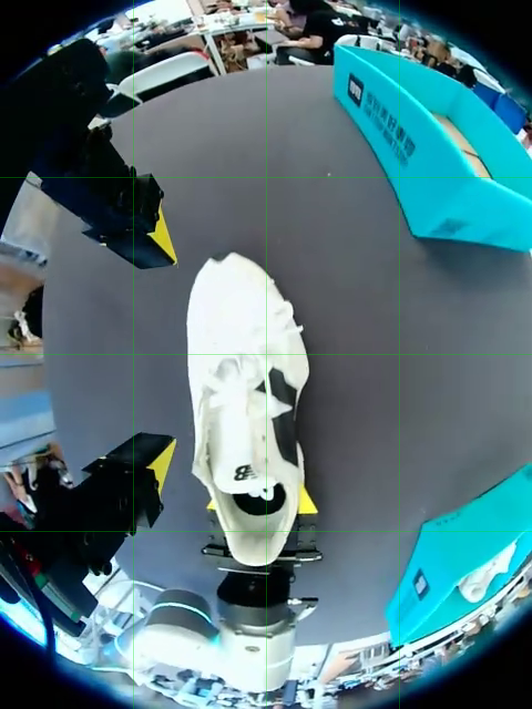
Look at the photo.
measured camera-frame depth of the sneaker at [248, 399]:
17.3 cm
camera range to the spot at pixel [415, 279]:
22.4 cm
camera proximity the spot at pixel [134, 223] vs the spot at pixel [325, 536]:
the spot at pixel [134, 223]
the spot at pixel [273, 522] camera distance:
19.4 cm
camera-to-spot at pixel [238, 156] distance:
25.2 cm
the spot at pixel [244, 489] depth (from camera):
15.8 cm
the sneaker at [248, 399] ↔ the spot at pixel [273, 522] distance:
14.2 cm
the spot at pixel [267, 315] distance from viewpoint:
18.3 cm
